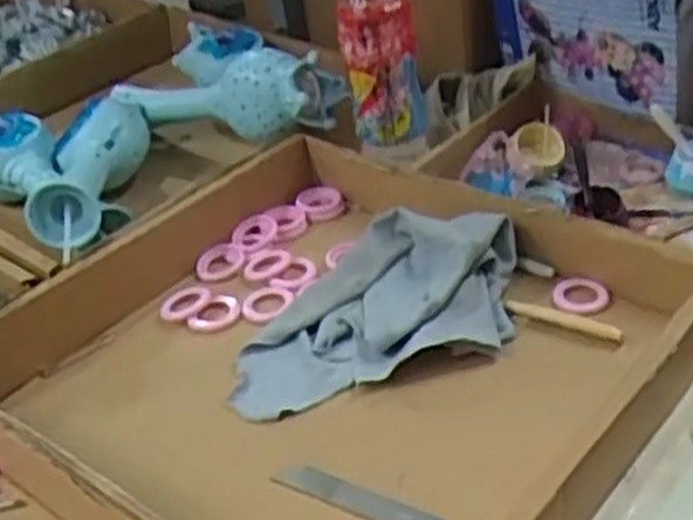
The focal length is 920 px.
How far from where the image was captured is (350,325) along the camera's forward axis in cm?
60.6

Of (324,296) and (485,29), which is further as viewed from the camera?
(485,29)

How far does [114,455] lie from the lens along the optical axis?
55.9cm

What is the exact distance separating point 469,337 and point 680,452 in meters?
0.14

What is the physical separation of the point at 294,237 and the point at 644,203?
0.28m

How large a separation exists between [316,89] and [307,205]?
10.1cm

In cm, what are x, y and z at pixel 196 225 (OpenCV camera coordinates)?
(-11.4, -2.6, 70.9)

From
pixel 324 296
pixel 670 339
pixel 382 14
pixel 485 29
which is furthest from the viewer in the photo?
pixel 485 29

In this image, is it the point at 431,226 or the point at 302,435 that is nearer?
the point at 302,435

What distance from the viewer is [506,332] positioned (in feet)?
1.94

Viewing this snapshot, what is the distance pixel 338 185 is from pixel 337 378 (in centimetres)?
23.0

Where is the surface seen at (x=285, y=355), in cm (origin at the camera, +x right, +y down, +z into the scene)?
(-3.9, 6.2, 60.0)

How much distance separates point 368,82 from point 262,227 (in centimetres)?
14.0

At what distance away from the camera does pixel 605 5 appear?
28.18 inches

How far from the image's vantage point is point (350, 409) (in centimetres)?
56.0

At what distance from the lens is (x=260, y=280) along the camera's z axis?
68.2cm

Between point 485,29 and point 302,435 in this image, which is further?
point 485,29

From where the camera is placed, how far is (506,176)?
2.429 feet

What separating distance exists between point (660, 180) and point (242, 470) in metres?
0.41

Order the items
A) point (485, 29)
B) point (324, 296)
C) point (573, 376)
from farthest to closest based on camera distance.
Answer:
point (485, 29), point (324, 296), point (573, 376)

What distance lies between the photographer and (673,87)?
28.22 inches

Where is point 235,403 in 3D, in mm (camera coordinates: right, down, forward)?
(-68, 89, 577)

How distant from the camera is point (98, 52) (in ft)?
3.17
